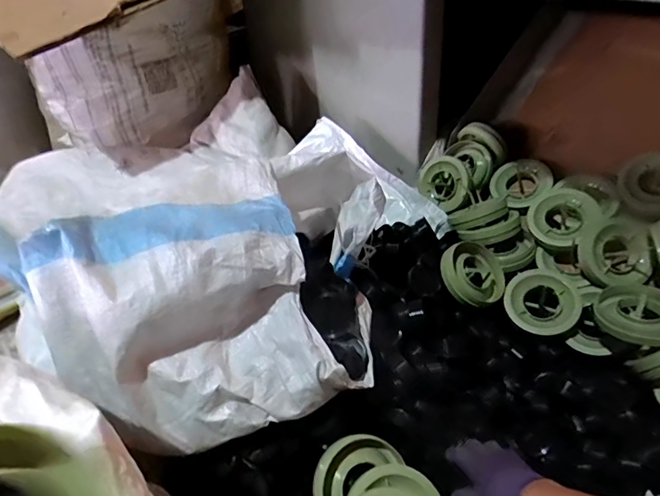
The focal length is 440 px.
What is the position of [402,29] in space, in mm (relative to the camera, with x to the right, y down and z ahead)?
(159, -478, 968)

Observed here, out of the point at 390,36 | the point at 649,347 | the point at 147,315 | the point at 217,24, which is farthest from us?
the point at 217,24

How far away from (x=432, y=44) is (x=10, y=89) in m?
1.272

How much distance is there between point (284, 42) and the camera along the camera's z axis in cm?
132.9

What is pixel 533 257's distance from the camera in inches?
35.64

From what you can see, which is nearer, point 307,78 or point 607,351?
point 607,351

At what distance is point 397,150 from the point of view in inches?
46.36

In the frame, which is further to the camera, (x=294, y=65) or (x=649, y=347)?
(x=294, y=65)

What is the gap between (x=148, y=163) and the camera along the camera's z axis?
1125 millimetres

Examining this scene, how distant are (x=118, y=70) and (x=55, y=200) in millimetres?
368

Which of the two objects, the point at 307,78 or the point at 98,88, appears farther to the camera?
the point at 307,78

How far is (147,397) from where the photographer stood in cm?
60.8

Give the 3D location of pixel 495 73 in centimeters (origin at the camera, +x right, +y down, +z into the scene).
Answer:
(39.2, -41.5, 104.9)

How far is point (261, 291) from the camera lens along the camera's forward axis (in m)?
0.688

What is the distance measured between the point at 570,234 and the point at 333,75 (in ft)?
2.426

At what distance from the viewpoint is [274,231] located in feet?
2.195

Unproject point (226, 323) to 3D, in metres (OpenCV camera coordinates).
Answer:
(-0.156, 0.115, 0.669)

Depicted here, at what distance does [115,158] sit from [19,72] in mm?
597

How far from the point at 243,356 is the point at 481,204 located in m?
0.619

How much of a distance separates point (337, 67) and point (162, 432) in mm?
984

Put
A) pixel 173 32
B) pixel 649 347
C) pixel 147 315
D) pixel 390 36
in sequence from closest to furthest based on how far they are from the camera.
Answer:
pixel 147 315, pixel 649 347, pixel 390 36, pixel 173 32

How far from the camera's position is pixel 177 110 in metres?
1.256

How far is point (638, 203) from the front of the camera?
893 mm
